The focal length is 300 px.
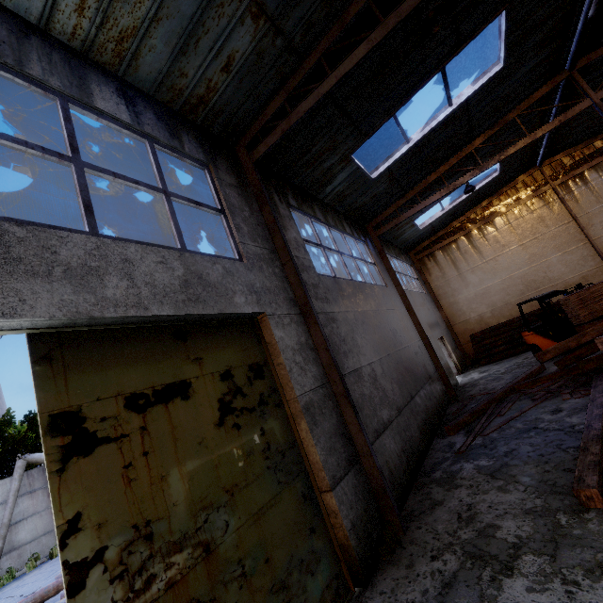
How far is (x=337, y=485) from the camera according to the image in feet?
14.1

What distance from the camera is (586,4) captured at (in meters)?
7.69

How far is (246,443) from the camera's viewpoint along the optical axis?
3.68 meters

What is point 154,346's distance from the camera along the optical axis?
131 inches

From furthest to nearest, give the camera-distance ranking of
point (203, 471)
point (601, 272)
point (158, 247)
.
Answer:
point (601, 272), point (158, 247), point (203, 471)

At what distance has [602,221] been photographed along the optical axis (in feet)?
49.9

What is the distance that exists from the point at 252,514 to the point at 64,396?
228 cm

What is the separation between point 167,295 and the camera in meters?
3.48

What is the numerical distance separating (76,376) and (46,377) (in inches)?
8.2

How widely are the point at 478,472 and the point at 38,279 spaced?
711 cm

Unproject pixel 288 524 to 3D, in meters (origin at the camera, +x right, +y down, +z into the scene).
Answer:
(-0.15, 2.68, 3.63)

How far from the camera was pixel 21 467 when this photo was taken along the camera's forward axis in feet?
44.6

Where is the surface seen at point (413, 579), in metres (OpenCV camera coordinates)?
(1.37, 3.42, 3.71)

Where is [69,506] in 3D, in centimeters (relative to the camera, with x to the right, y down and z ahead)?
(-172, 151, 223)

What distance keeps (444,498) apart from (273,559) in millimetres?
3382

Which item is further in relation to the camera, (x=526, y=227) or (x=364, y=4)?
(x=526, y=227)

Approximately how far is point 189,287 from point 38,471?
56.2 feet

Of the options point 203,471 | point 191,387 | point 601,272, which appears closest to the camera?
point 203,471

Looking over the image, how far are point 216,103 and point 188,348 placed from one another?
15.5 ft

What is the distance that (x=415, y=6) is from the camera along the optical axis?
4605 millimetres

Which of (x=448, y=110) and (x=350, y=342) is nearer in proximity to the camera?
(x=350, y=342)

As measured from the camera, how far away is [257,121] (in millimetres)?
6316

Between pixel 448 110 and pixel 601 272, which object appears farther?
pixel 601 272
